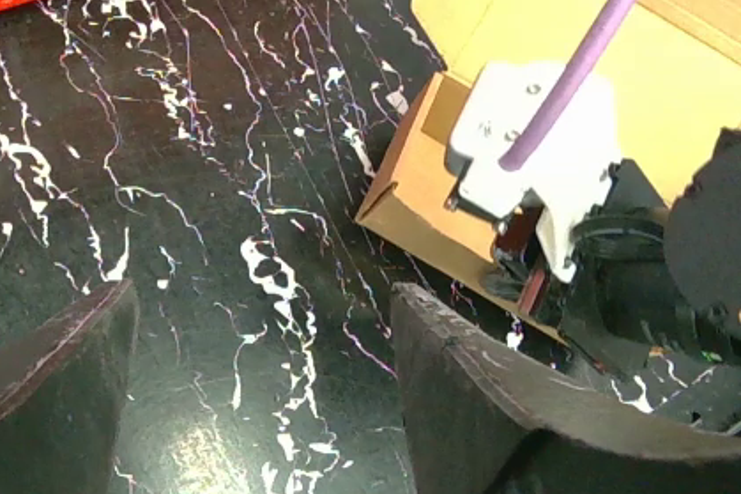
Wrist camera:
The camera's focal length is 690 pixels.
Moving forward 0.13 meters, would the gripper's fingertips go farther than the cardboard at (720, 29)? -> No.
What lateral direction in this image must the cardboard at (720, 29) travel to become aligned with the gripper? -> Left.
